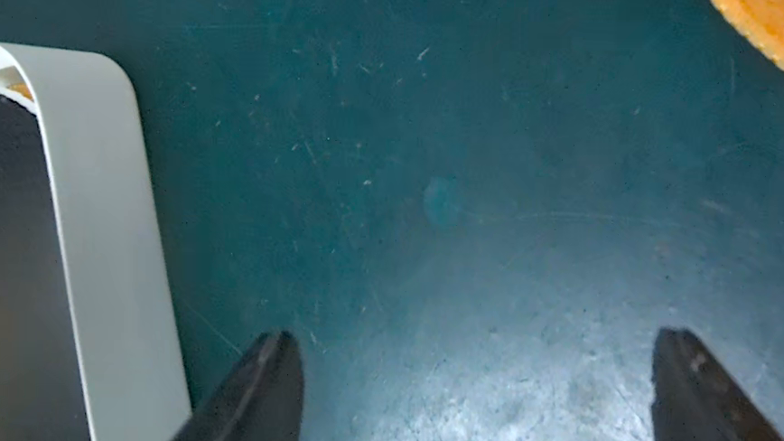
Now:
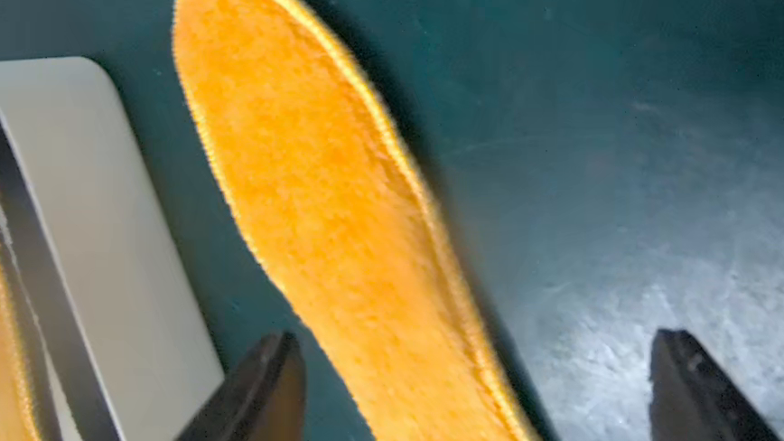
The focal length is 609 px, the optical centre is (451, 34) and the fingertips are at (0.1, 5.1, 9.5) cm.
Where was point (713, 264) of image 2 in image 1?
[749, 350]
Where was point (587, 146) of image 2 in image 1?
[652, 231]
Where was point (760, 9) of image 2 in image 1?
out of view
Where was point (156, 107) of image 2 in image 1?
[166, 123]
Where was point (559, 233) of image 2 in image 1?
[610, 305]
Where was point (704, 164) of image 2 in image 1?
[757, 261]
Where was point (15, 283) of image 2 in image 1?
out of view
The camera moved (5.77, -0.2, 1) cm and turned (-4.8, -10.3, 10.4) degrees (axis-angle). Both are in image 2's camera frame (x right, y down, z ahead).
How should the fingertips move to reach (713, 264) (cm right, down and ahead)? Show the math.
In image 1: (749, 350)
Lens distortion: small
Corrected for the turn = (749, 350) rotated by (4.8, 10.3, -10.4) degrees = (939, 248)
Disparity in x = 939 - 713 = 226 px
Pixels from centre = 939 - 451 = 488 px
Depth = (focal length * move right - pixels from centre * move ahead) / disparity = (609 * 5.77 - 488 * 1) / 226 = (3513.93 - 488) / 226 = 3025.93 / 226 = 13.4 cm
Right of the camera ≈ 5.8 cm
Down from the camera ≈ 4.7 cm
From the fingertips = (right, down, depth) - fingertips = (5.8, 4.7, 13.4) - (0.1, 5.1, 9.5) = (5.7, -0.4, 3.9) cm
Between the fingers? no
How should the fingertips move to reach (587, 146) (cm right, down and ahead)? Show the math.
In image 1: (652, 231)
Lens distortion: small
Corrected for the turn = (652, 231) rotated by (4.8, 10.3, -10.4) degrees = (807, 138)
Disparity in x = 807 - 587 = 220 px
Pixels from centre = 807 - 451 = 356 px
Depth = (focal length * move right - pixels from centre * move ahead) / disparity = (609 * 5.77 - 356 * 1) / 220 = (3513.93 - 356) / 220 = 3157.93 / 220 = 14.4 cm
Right of the camera = (x - centre x) * depth / focal length = (587 - 451) * 14.4 / 609 = 3.2 cm
Down from the camera = (y - centre y) * depth / focal length = (146 - 34) * 14.4 / 609 = 2.6 cm
From the fingertips = (right, down, depth) - fingertips = (3.2, 2.6, 14.4) - (0.1, 5.1, 9.5) = (3.1, -2.5, 4.9) cm
Between the fingers? no
